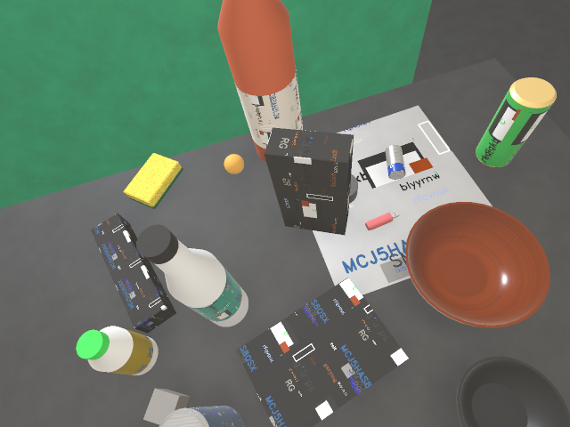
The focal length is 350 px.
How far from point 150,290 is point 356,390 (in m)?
0.299

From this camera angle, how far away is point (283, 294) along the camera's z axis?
0.491m

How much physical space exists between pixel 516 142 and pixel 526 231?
13.5 cm

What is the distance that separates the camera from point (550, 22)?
159.6 centimetres

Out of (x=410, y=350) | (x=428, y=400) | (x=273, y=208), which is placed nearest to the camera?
(x=428, y=400)

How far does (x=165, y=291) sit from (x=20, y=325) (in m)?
0.225

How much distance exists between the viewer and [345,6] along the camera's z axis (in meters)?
0.761

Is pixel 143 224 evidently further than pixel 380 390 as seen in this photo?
Yes

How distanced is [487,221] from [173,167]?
492 millimetres

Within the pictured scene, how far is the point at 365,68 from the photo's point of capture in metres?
0.921

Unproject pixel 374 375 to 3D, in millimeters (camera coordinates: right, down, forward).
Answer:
(108, 197, 419)

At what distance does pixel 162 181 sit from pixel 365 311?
38.6 centimetres

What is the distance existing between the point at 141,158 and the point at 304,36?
549 mm

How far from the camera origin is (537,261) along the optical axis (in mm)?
423

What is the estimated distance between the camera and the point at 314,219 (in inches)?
19.51

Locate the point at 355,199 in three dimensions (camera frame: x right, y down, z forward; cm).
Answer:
(11.2, -2.2, 54.7)

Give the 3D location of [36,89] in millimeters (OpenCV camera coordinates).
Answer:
(-524, -262, 731)

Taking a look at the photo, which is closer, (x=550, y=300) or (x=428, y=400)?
(x=428, y=400)

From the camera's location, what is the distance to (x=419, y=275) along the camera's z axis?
0.462 metres

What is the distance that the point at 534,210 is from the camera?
0.501 metres

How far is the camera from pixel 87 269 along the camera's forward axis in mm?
551

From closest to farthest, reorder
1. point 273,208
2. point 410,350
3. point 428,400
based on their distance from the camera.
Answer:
point 428,400 → point 410,350 → point 273,208
